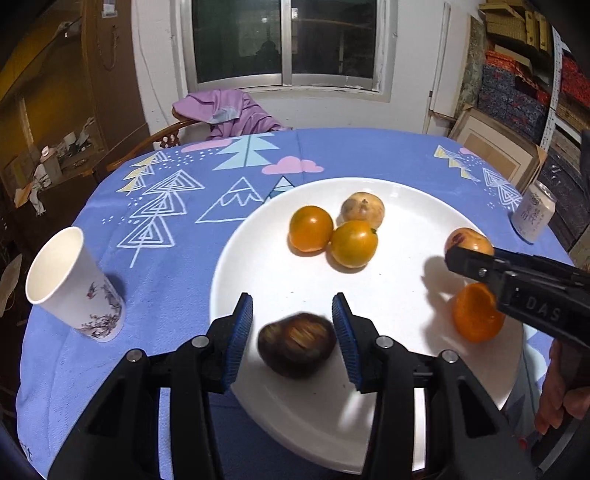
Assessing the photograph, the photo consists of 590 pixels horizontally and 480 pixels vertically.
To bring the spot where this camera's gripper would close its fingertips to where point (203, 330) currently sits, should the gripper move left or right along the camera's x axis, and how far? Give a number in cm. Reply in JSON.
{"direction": "left", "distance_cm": 6.7}

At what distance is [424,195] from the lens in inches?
8.42

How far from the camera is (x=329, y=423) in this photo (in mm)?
98

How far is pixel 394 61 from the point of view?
85.9cm

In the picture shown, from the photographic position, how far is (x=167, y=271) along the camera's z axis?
0.192 meters

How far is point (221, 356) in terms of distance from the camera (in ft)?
0.238

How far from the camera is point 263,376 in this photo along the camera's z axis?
0.115 meters

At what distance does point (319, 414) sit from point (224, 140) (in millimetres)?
432

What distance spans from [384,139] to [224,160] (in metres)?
0.309

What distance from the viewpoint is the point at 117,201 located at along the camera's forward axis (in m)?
0.274

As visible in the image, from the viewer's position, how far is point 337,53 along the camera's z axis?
0.933m

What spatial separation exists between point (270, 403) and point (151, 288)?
14.9 cm

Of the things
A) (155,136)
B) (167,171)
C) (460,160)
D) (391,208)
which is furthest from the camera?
(155,136)

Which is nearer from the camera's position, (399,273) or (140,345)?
(140,345)

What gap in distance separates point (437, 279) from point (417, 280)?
0.86 inches

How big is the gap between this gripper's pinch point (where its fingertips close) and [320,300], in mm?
43

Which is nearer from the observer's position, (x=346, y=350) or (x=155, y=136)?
(x=346, y=350)

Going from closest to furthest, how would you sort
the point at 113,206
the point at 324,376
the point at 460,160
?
the point at 324,376 < the point at 113,206 < the point at 460,160

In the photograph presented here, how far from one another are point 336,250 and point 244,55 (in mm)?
1315

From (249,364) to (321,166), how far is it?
28.1 cm

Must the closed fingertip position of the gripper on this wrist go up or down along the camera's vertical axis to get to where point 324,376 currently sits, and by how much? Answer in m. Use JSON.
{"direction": "down", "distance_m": 0.049}

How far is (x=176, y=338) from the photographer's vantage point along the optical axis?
0.147 meters

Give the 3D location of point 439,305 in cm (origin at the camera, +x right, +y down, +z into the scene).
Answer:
(12.4, 5.2, 15.6)

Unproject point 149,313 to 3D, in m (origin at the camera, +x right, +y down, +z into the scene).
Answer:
(-0.122, 0.060, 0.160)

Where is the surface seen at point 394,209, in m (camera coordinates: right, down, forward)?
(0.110, -0.036, 0.222)

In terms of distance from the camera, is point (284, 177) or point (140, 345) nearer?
point (140, 345)

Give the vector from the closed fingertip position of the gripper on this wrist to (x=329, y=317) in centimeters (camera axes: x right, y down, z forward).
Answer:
(2.8, 1.9, 2.6)
